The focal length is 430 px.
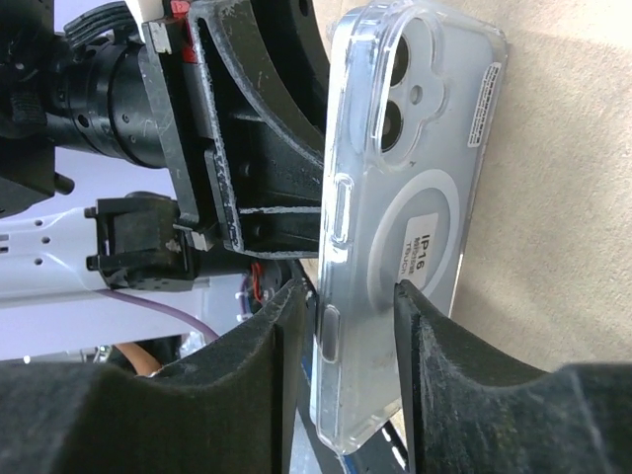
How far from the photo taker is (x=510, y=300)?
0.510 feet

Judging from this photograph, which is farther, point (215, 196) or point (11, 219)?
point (11, 219)

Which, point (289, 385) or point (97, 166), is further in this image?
point (97, 166)

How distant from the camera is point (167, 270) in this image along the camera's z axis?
0.391 metres

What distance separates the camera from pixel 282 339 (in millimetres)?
102

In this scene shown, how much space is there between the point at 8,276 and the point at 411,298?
0.370 m

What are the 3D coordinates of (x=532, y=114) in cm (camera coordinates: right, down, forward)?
(7.4, -4.2, 14.1)

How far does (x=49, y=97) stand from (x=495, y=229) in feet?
0.633

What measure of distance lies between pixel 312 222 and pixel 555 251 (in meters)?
0.094

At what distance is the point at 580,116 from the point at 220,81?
0.118 meters

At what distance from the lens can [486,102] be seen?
146 mm

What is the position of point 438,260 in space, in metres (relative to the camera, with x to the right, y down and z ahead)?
(0.047, 0.009, 0.159)

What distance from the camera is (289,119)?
156mm

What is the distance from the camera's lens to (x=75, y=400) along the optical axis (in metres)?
0.034

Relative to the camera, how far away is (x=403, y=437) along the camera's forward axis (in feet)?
0.762

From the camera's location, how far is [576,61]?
4.93 inches

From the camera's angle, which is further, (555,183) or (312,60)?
(312,60)
